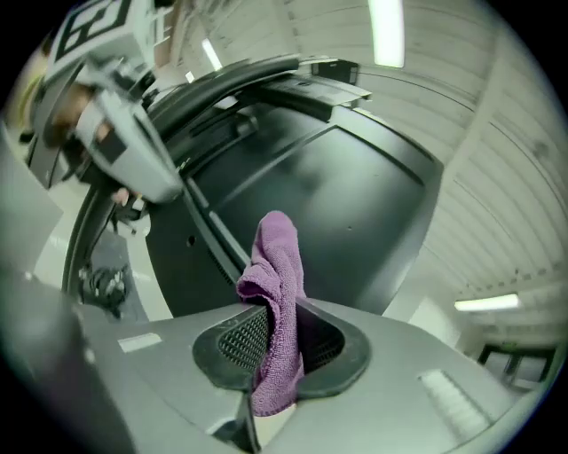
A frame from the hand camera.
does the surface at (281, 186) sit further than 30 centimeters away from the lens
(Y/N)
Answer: N.
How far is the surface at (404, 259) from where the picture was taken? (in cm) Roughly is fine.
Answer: 14 centimeters.
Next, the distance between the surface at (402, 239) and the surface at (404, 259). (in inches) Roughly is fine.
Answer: 1 inch.
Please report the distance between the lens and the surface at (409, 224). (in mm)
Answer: 161 millimeters.
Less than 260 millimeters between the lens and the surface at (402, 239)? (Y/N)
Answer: Y.
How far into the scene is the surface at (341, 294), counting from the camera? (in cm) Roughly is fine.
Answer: 14 centimeters.
